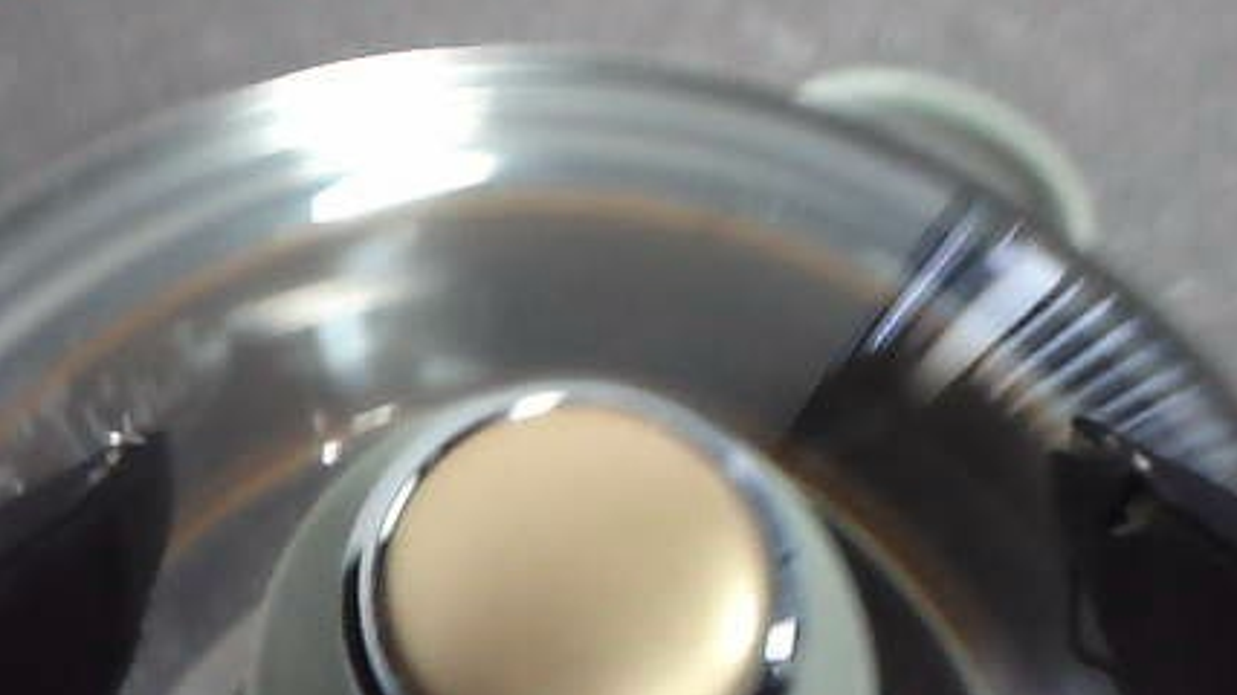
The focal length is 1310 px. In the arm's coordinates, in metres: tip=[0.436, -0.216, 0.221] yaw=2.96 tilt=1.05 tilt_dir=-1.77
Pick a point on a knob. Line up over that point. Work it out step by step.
Knob: pixel (575, 618)
Where the gripper would land: (614, 517)
Gap right in the image ≈ -0.004 m
Gap up in the image ≈ -0.011 m
Image right, in the arm's axes = (cos(yaw), sin(yaw)) = (cos(2.96), sin(2.96)) = (-0.984, 0.181)
Image up, in the arm's axes = (-sin(yaw), cos(yaw)) = (-0.181, -0.984)
Move = gap right × image right + gap up × image up = -0.004 × (-0.984, 0.181) + (-0.011) × (-0.181, -0.984) = (0.006, 0.010) m
New position = tip + move = (0.436, -0.216) + (0.006, 0.010) = (0.442, -0.206) m
Length of the move = √(0.006² + 0.010²) = 0.012 m
Lined up to begin with (within 0.02 m)? 0.012 < 0.02, so yes
